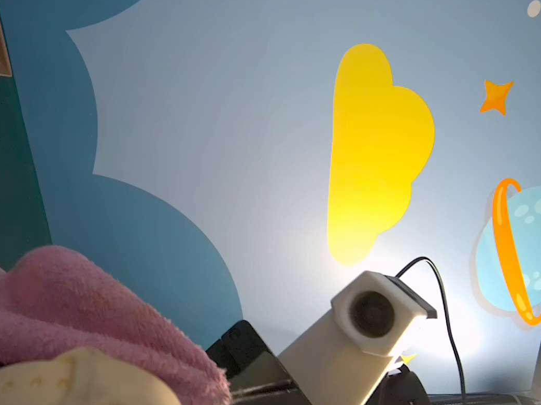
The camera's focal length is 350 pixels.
Which one is more in the foreground, pixel (165, 128) or pixel (321, 306)?

Pretty sure it's pixel (165, 128).

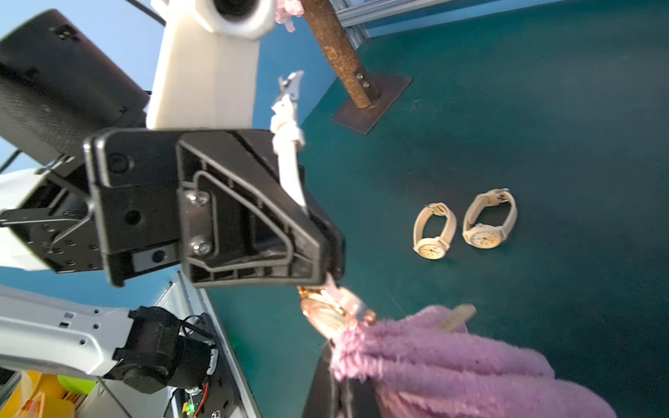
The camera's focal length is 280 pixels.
Which one is more in the foreground, the pink cloth at (476, 380) or pixel (43, 208)?

Pretty sure it's the pink cloth at (476, 380).

